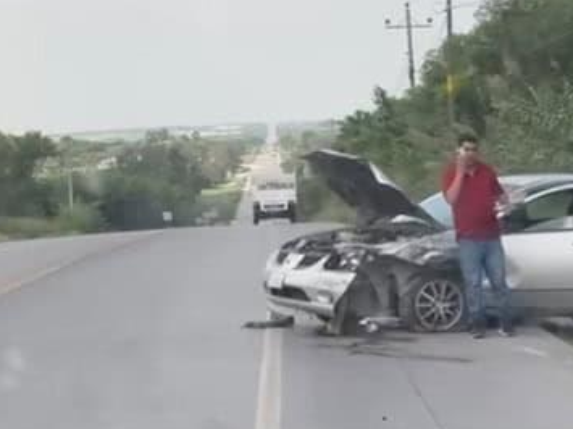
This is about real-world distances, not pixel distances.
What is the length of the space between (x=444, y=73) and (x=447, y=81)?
302cm

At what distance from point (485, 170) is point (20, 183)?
60.5m

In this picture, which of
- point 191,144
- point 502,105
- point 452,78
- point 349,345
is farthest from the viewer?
point 191,144

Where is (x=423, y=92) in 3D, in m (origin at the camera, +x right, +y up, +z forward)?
(4.71, 4.18, 59.41)

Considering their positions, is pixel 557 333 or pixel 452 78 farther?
pixel 452 78

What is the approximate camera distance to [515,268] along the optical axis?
15833mm

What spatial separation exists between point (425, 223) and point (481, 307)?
1.41 meters

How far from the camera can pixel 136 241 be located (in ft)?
141

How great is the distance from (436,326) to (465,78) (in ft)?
121

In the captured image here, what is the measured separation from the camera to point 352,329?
16.3 m

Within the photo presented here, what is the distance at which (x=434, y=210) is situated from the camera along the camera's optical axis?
17756 millimetres

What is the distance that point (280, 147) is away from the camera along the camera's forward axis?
121 feet

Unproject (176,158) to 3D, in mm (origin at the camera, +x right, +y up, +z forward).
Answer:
(-4344, 2204, 68619)

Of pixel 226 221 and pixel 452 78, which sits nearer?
pixel 452 78

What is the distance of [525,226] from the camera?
16.1 meters

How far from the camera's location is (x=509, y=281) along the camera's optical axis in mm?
15848

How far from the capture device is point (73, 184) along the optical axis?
234 ft

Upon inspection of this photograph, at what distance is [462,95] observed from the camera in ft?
171

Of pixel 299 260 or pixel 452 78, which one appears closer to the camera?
pixel 299 260

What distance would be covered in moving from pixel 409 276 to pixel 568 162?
1966 cm

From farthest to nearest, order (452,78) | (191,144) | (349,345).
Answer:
(191,144) → (452,78) → (349,345)

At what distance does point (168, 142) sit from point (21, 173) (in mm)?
12687

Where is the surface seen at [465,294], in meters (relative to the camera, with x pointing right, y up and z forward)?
(1.65, -0.74, 15.97)
